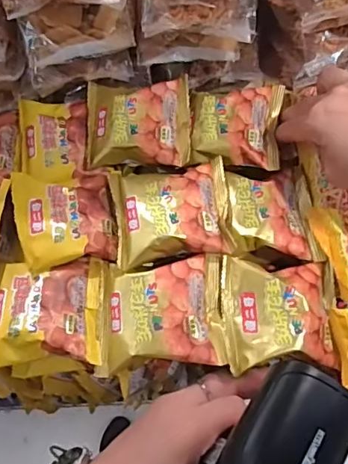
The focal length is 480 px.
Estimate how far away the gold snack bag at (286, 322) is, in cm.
35.9
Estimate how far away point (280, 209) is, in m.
0.385
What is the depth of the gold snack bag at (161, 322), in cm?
36.1
